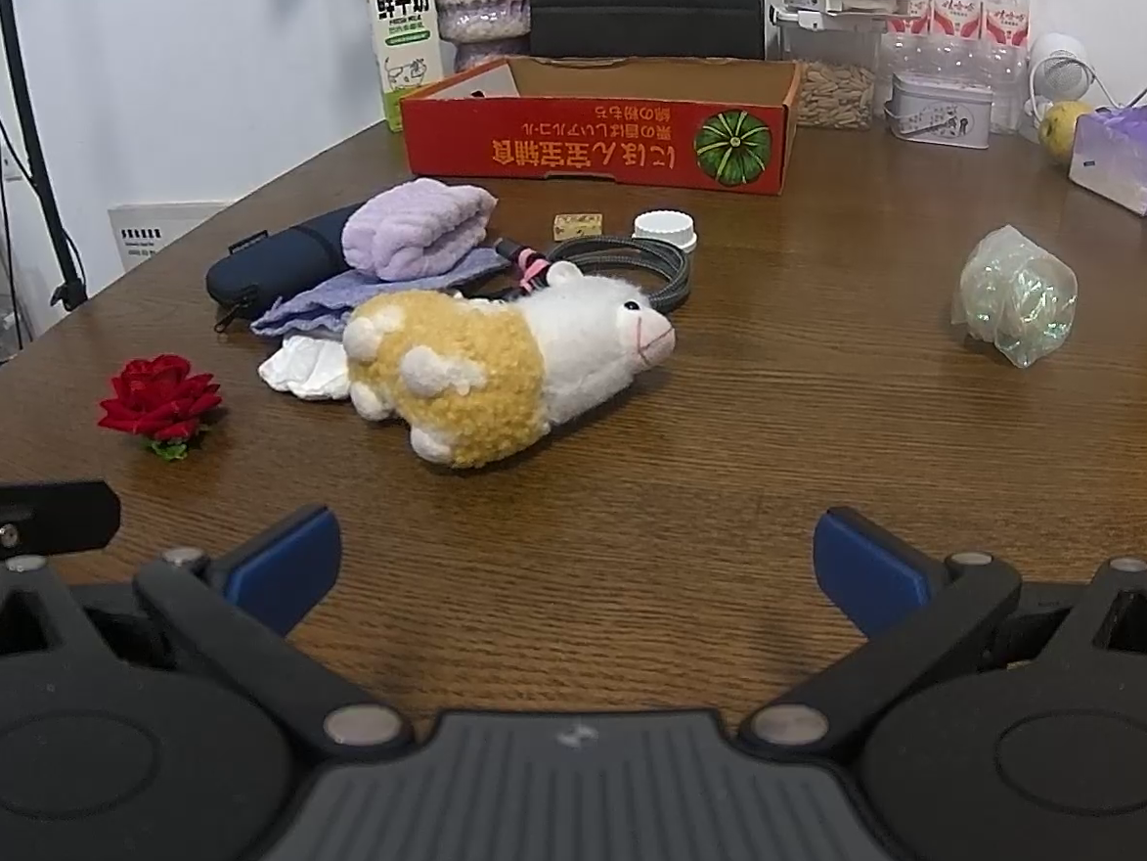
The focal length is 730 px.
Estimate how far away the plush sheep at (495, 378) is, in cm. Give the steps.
Real size: about 5.9 cm
Endpoints: (481, 300), (509, 454)
Size in pixels = sqrt((509 - 481)^2 + (454 - 300)^2) = 157 px
Depth = focal length * real size / size in pixels = 730 * 5.9 / 157 = 27.4 cm
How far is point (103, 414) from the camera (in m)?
0.327
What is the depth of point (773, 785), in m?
0.048
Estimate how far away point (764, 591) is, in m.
0.219
